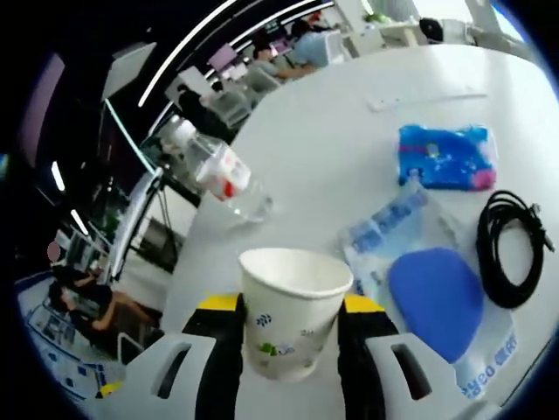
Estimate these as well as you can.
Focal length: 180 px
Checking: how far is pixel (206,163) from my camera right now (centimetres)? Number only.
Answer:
19.7
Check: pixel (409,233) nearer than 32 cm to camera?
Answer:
yes
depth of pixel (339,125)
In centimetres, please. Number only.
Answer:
31.6
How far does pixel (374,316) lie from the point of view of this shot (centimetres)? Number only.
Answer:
7.5
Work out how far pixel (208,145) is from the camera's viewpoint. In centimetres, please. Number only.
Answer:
19.5
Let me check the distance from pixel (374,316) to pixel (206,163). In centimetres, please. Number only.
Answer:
21.6
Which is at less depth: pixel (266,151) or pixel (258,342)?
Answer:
pixel (258,342)
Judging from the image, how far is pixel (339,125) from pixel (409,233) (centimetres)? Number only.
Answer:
25.2
